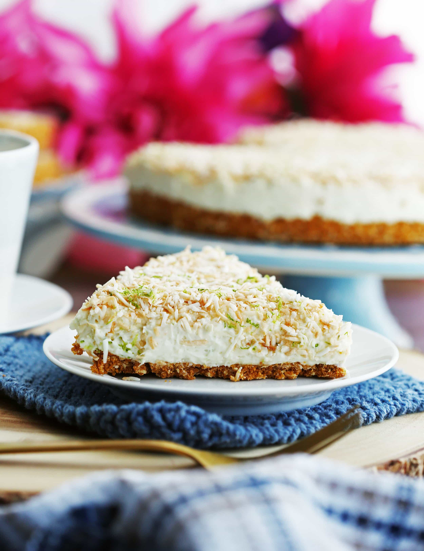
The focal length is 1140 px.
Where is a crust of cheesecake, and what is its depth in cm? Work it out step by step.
Pixel: (210, 372)
Opposite edges: (71, 350), (345, 374)
Span in the image = sqrt((345 - 71)^2 + (374 - 350)^2) = 275 px
Actual span ≈ 12.1 cm
Distance = focal length * actual span / span in the image = 1140 * 12.1 / 275 = 50.2 cm
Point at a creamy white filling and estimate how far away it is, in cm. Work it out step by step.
Pixel: (214, 344)
Opposite edges: (80, 340), (348, 349)
Span in the image = sqrt((348 - 80)^2 + (349 - 340)^2) = 268 px
Actual span ≈ 11.8 cm
Distance = focal length * actual span / span in the image = 1140 * 11.8 / 268 = 50.2 cm
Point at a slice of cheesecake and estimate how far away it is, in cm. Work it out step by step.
Pixel: (207, 324)
Opposite edges: (79, 313), (350, 335)
Span in the image = sqrt((350 - 79)^2 + (335 - 313)^2) = 272 px
Actual span ≈ 11.9 cm
Distance = focal length * actual span / span in the image = 1140 * 11.9 / 272 = 49.9 cm
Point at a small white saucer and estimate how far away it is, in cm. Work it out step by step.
Pixel: (241, 391)
Opposite edges: (51, 361), (396, 361)
Span in the image = 396 - 51 = 345 px
Actual span ≈ 14.8 cm
Distance = focal length * actual span / span in the image = 1140 * 14.8 / 345 = 48.9 cm
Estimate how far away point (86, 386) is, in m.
0.525
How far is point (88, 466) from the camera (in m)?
0.458
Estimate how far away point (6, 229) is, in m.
0.590
